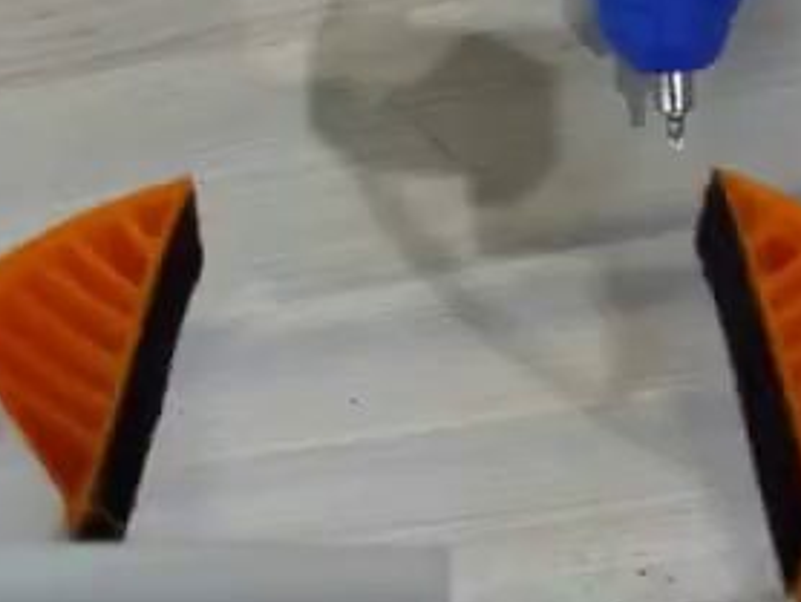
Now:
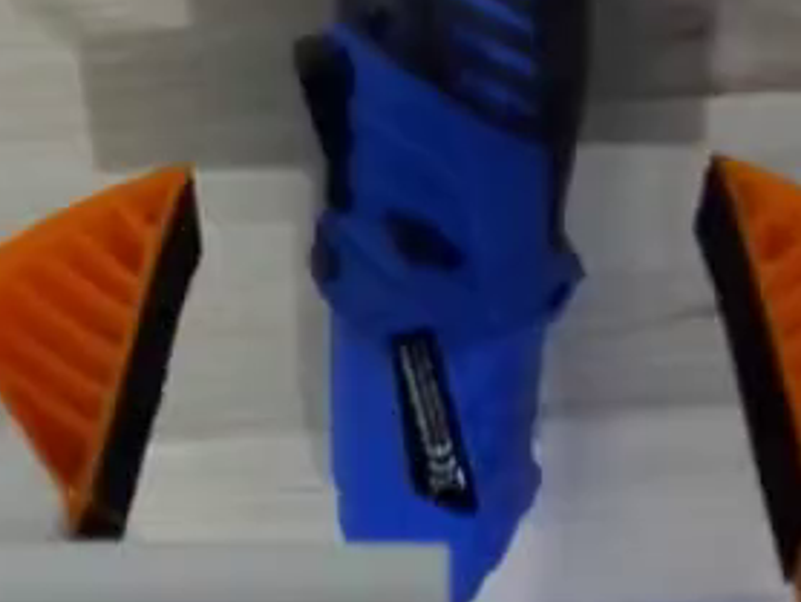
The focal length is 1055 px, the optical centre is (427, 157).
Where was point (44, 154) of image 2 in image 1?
out of view
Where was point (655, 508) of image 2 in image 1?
out of view
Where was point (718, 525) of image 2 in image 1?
out of view
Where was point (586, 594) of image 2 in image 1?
out of view
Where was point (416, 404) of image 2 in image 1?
out of view
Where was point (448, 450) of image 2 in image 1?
out of view
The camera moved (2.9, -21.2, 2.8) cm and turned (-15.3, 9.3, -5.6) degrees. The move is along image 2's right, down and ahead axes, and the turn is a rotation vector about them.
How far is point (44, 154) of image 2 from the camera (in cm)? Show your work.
Match in image 1: out of view, so can't triangulate
Estimated depth: about 23.6 cm
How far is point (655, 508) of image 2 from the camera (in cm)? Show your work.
Match in image 1: out of view, so can't triangulate
Estimated depth: about 29.6 cm
